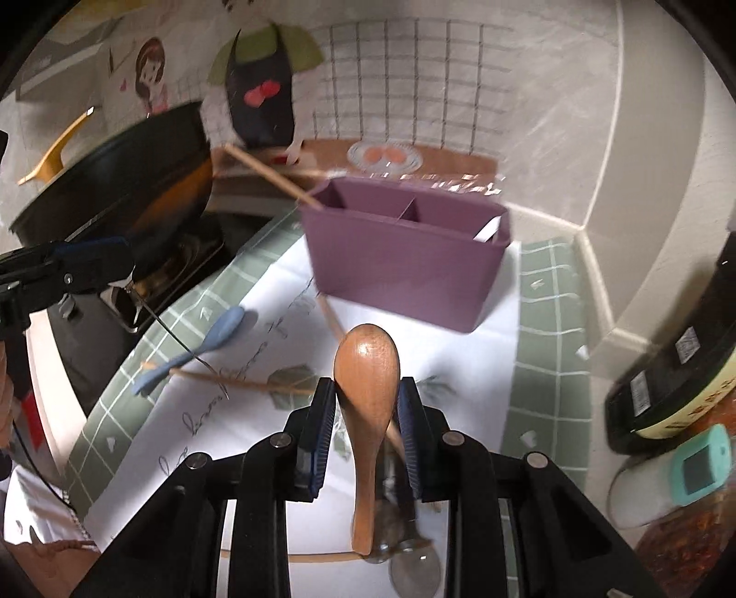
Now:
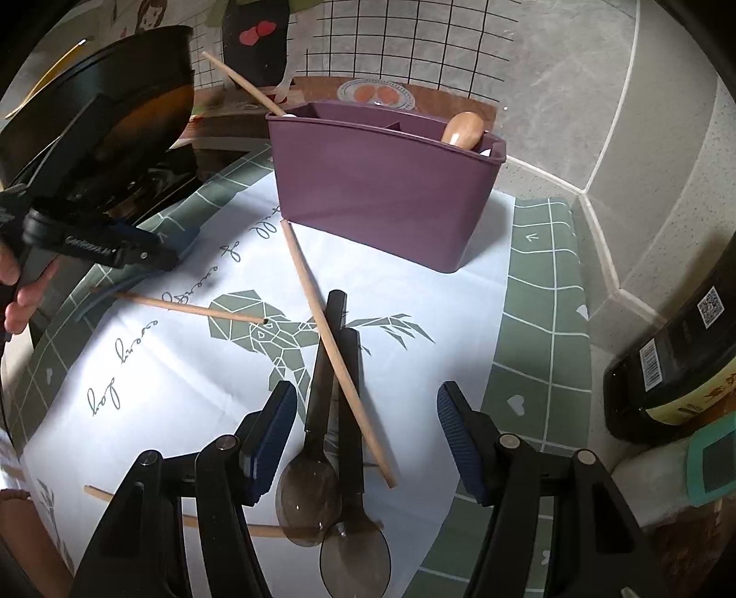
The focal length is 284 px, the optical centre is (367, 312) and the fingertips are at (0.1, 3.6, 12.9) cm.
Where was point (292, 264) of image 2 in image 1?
[334, 339]
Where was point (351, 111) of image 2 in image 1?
[372, 192]
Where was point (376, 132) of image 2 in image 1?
[402, 226]
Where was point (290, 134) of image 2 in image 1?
[322, 224]
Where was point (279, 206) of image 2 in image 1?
[313, 280]
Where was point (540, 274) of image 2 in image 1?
[546, 320]
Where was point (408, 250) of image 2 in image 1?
[433, 315]
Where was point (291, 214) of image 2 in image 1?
[325, 288]
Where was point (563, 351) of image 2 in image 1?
[567, 388]
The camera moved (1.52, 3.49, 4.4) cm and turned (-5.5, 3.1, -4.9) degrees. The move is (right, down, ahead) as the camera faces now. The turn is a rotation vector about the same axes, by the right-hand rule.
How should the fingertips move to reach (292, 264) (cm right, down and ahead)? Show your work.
Same point in image 1: (334, 339)
Lens distortion: small
Without the rotation = (334, 339) rotated by (5.5, -3.1, 4.9) degrees = (317, 308)
Disparity in y = 308 - 264 = 44 px
Pixels from centre = 308 - 312 = -4 px
Depth = (focal length × move down - pixels from centre × move ahead) / disparity = (284 × 3.49 - (-4) × 4.4) / 44 = (991.16 - (-17.6)) / 44 = 1008.76 / 44 = 22.9 cm
Right of the camera ≈ -6.3 cm
Down from the camera ≈ -4.0 cm
Offset = (right, down, depth) - fingertips = (-6.3, -4.0, 22.9) - (0.1, 3.6, 12.9) = (-6.4, -7.6, 10.0) cm
Between the fingers? no
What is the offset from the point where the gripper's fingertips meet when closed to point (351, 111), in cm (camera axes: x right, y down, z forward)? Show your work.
Same point in image 1: (372, 192)
Lens distortion: too large to triangulate
Estimated depth ≈ 21.9 cm
Right of the camera ≈ -1.5 cm
Down from the camera ≈ -19.0 cm
Offset = (right, down, depth) - fingertips = (-1.5, -19.0, 21.9) - (0.1, 3.6, 12.9) = (-1.6, -22.6, 9.0) cm
Between the fingers? no
